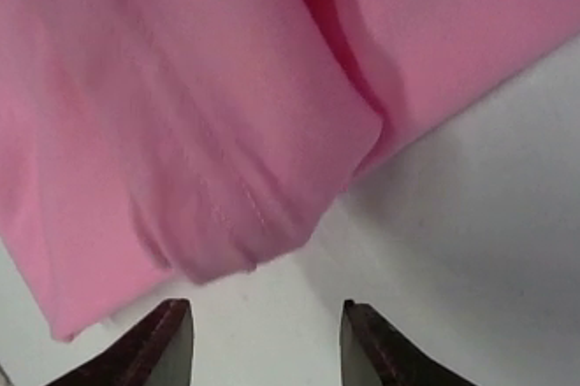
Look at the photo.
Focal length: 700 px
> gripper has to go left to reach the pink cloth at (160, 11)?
yes
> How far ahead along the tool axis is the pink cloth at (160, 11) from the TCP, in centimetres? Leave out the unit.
4.6
